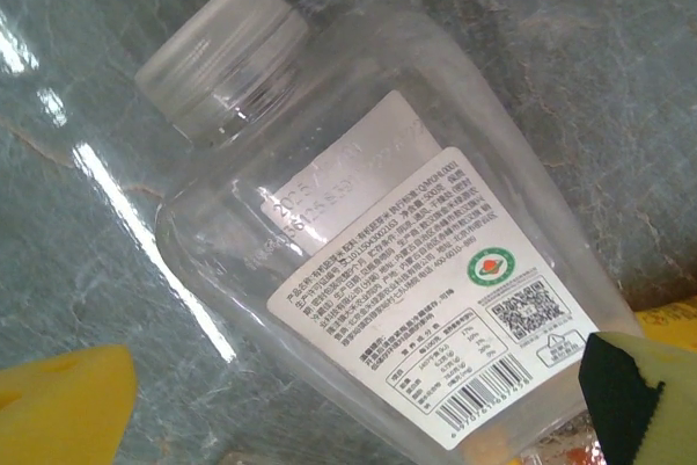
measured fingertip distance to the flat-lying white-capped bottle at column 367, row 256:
1 inch
